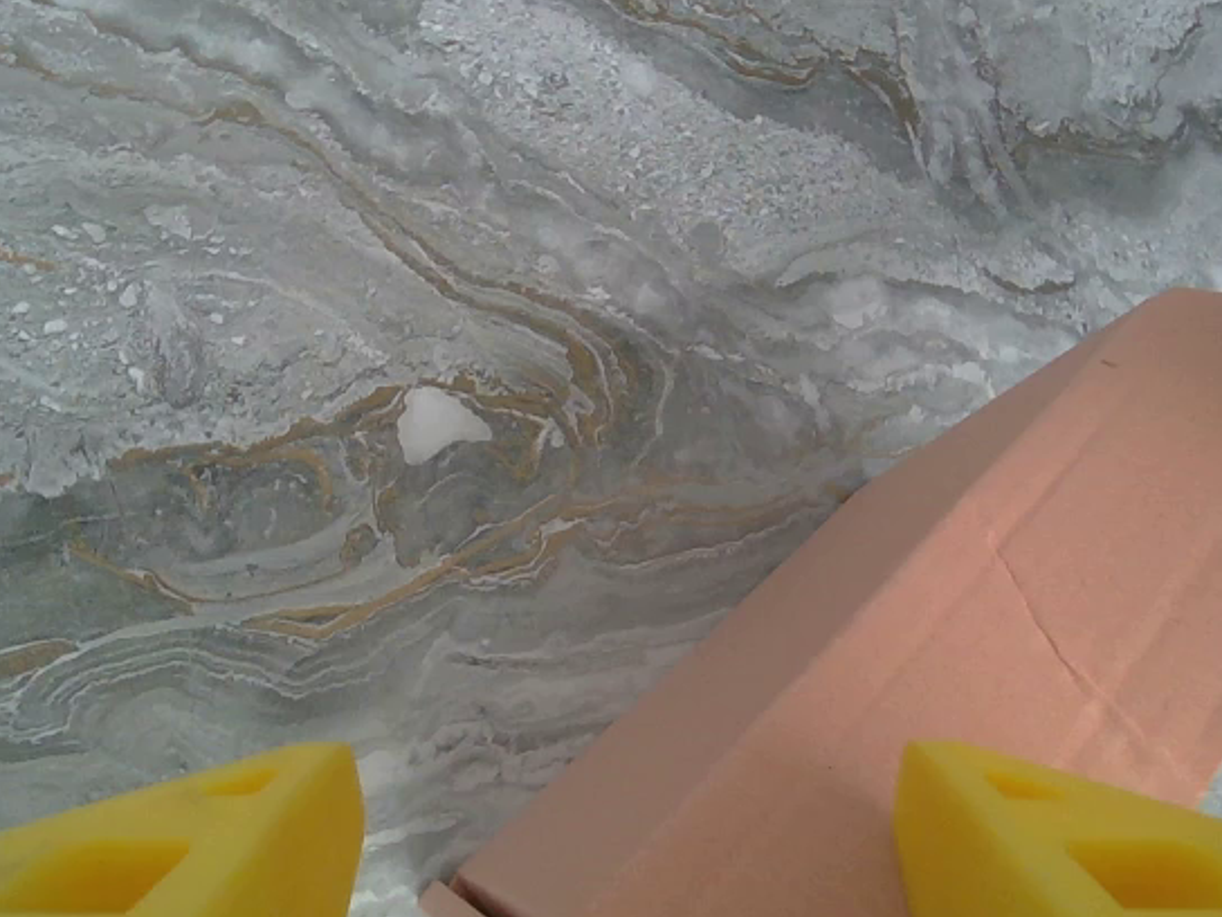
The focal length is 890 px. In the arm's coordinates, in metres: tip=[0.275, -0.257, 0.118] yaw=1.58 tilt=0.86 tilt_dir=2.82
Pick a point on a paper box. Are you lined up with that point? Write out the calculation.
Paper box: at (1074, 587)
Spot straight below the gripper: (453, 787)
Gap right in the picture ~ 0.069 m
Gap up in the picture ~ 0.026 m
Picture right, in the arm's axes = (cos(yaw), sin(yaw)) = (cos(1.58), sin(1.58)) = (-0.009, 1.000)
Picture up, in the arm's axes = (-sin(yaw), cos(yaw)) = (-1.000, -0.009)
Move = gap right * picture right + gap up * picture up = 0.069 * (-0.009, 1.000) + 0.026 * (-1.000, -0.009) = (-0.027, 0.069) m
New position = tip + move = (0.275, -0.257) + (-0.027, 0.069) = (0.248, -0.188) m
Length of the move = sqrt((-0.027)**2 + 0.069**2) = 0.074 m
Lined up (within 0.02 m)? 0.074 >= 0.02, so no
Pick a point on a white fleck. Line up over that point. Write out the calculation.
White fleck: at (434, 423)
Spot straight below the gripper: (453, 787)
Gap right in the picture ~ -0.009 m
Gap up in the picture ~ 0.080 m
Picture right, in the arm's axes = (cos(yaw), sin(yaw)) = (cos(1.58), sin(1.58)) = (-0.009, 1.000)
Picture up, in the arm's axes = (-sin(yaw), cos(yaw)) = (-1.000, -0.009)
Move = gap right * picture right + gap up * picture up = -0.009 * (-0.009, 1.000) + 0.080 * (-1.000, -0.009) = (-0.080, -0.010) m
New position = tip + move = (0.275, -0.257) + (-0.080, -0.010) = (0.195, -0.267) m
Length of the move = sqrt((-0.080)**2 + (-0.010)**2) = 0.081 m
Lined up before the move (within 0.02 m)? 0.081 >= 0.02, so no
